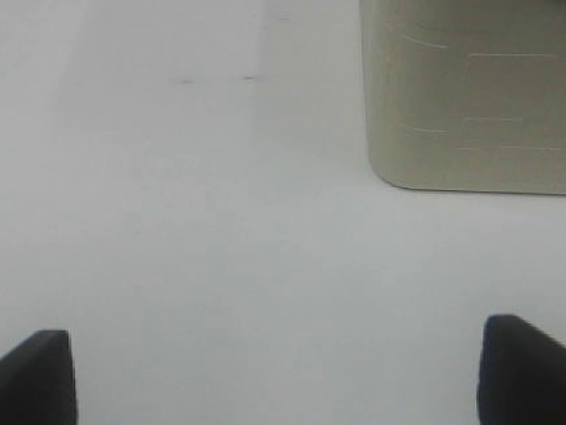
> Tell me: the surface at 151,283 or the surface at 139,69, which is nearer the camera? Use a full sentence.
Between the surface at 151,283 and the surface at 139,69, the one more in the foreground is the surface at 151,283.
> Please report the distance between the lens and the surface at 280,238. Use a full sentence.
In this image, the depth of the surface at 280,238 is roughly 44.1 centimetres.
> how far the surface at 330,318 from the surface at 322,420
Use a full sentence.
Taking depth into account, the surface at 330,318 and the surface at 322,420 are 6.3 centimetres apart.
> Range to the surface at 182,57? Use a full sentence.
The distance between the lens and the surface at 182,57 is 56.4 centimetres.
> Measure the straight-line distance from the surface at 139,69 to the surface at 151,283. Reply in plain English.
Straight-line distance, the surface at 139,69 to the surface at 151,283: 21.6 centimetres.
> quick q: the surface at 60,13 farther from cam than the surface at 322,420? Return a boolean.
True
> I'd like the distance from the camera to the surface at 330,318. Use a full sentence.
Judging by eye, the surface at 330,318 is 40.2 centimetres from the camera.
